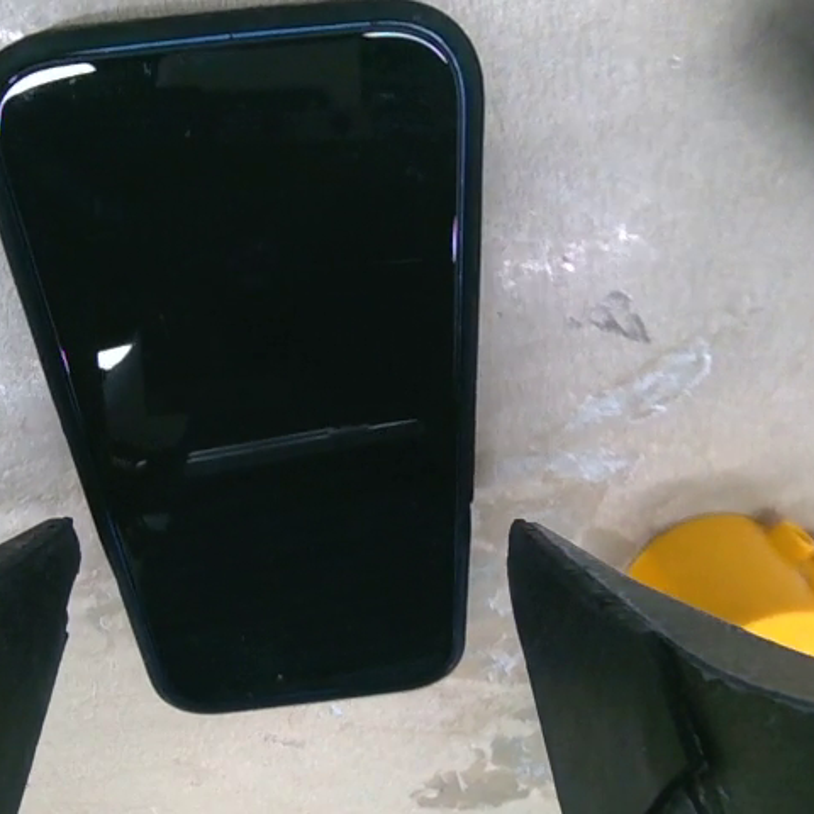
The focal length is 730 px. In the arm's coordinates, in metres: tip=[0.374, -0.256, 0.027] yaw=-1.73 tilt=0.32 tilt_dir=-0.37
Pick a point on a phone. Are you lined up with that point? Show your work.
Phone: at (228, 153)
Going straight down, the gripper lands at: (292, 529)
Gap right in the picture ≈ -0.009 m
Gap up in the picture ≈ 0.075 m
Picture right, in the arm's axes = (cos(yaw), sin(yaw)) = (cos(-1.73), sin(-1.73)) = (-0.159, -0.987)
Picture up, in the arm's axes = (-sin(yaw), cos(yaw)) = (0.987, -0.159)
Move = gap right * picture right + gap up * picture up = -0.009 * (-0.159, -0.987) + 0.075 * (0.987, -0.159) = (0.075, -0.003) m
New position = tip + move = (0.374, -0.256) + (0.075, -0.003) = (0.449, -0.259) m
Length of the move = sqrt(0.075^2 + (-0.003)^2) = 0.075 m
Lined up (within 0.02 m)? 0.075 >= 0.02, so no
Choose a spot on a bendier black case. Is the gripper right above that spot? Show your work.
Bendier black case: at (78, 41)
Going straight down, the gripper lands at: (292, 529)
Gap right in the picture ≈ -0.029 m
Gap up in the picture ≈ 0.090 m
Picture right, in the arm's axes = (cos(yaw), sin(yaw)) = (cos(-1.73), sin(-1.73)) = (-0.159, -0.987)
Picture up, in the arm's axes = (-sin(yaw), cos(yaw)) = (0.987, -0.159)
Move = gap right * picture right + gap up * picture up = -0.029 * (-0.159, -0.987) + 0.090 * (0.987, -0.159) = (0.093, 0.014) m
New position = tip + move = (0.374, -0.256) + (0.093, 0.014) = (0.467, -0.242) m
Length of the move = sqrt(0.093^2 + 0.014^2) = 0.094 m
Lined up (within 0.02 m)? 0.094 >= 0.02, so no
